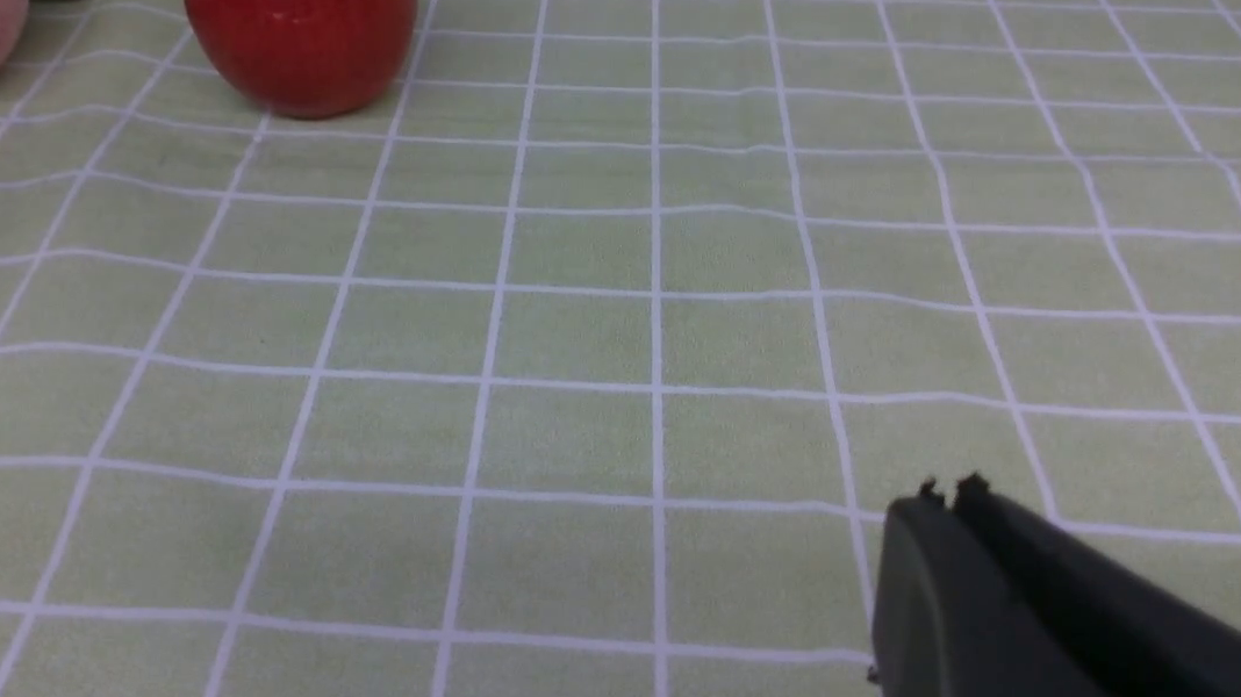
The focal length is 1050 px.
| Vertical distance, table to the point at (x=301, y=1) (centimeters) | 5 |
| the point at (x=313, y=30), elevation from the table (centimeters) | 4 |
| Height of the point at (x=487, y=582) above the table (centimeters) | 0 |
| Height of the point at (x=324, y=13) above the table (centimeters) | 5 |
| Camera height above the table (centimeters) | 21 |
